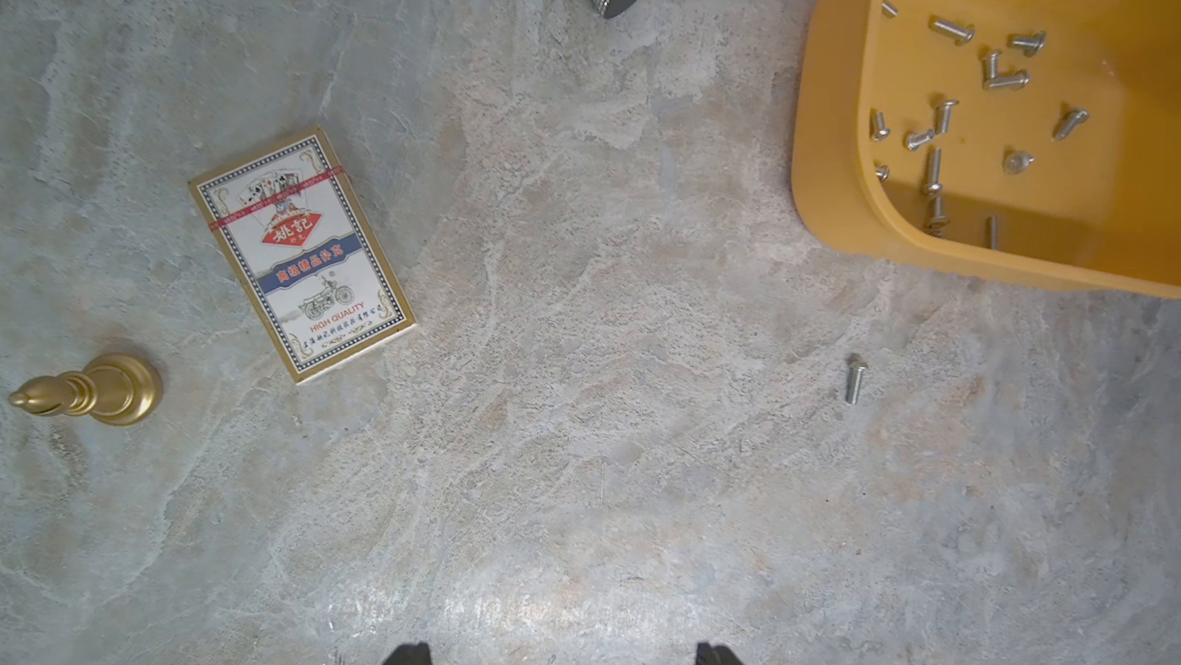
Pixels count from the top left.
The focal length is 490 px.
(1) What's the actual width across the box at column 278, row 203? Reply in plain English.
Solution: Side to side, the width of the box at column 278, row 203 is about 6 centimetres.
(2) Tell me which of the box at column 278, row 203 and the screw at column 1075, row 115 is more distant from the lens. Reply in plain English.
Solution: Between the box at column 278, row 203 and the screw at column 1075, row 115, the one lying at greater depth is the screw.
